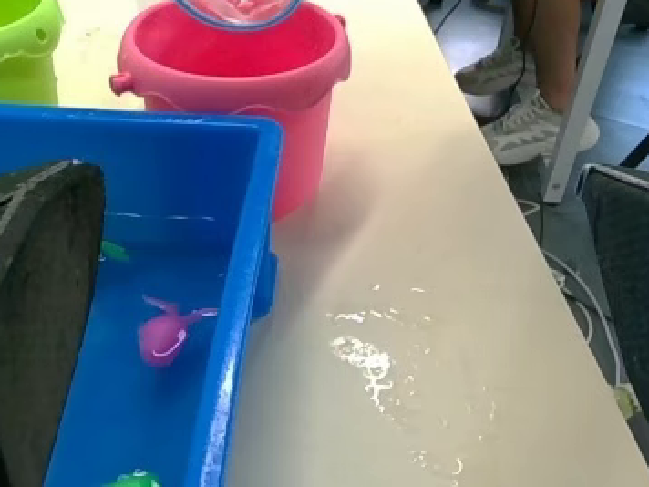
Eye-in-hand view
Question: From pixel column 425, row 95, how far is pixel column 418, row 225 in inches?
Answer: 4.6 inches

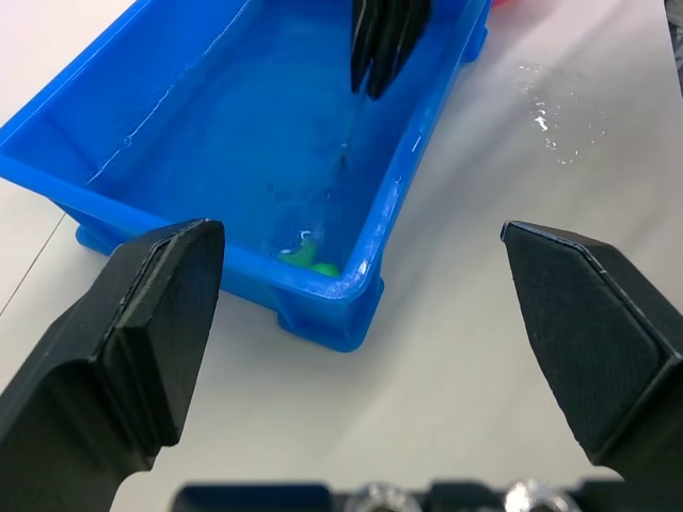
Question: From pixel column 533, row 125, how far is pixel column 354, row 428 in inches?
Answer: 9.5 inches

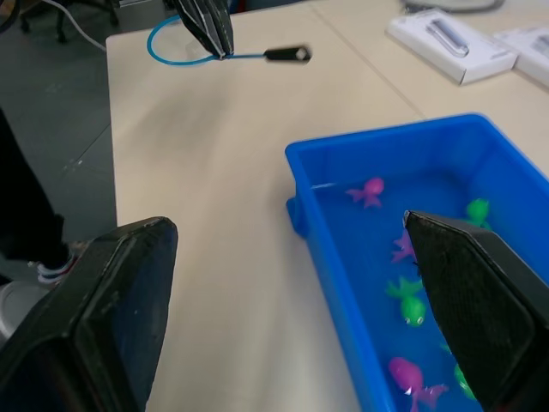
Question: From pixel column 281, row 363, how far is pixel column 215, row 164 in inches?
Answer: 9.0 inches

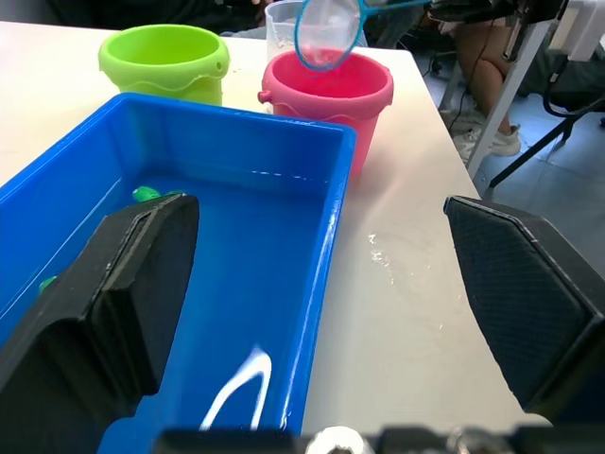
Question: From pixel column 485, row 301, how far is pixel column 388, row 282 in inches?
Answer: 7.6 inches

